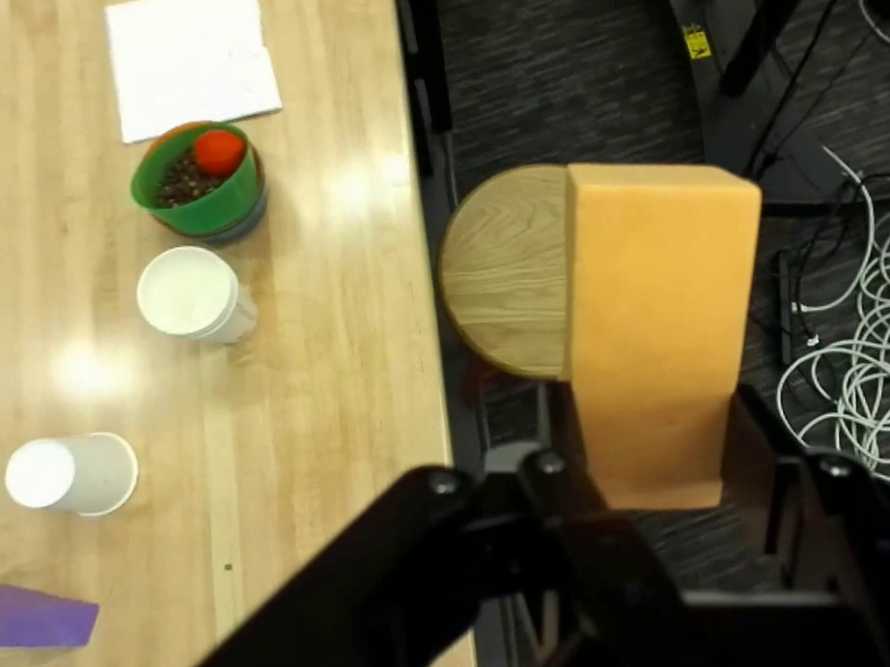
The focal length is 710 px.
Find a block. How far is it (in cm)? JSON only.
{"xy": [30, 619], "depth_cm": 63.9}
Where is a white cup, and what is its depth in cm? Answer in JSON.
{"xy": [193, 297], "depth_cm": 63.7}
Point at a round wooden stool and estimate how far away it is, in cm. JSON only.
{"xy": [506, 247], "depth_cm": 111.6}
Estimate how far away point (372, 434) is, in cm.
70.8
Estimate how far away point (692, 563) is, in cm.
164.7
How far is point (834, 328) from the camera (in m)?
1.757
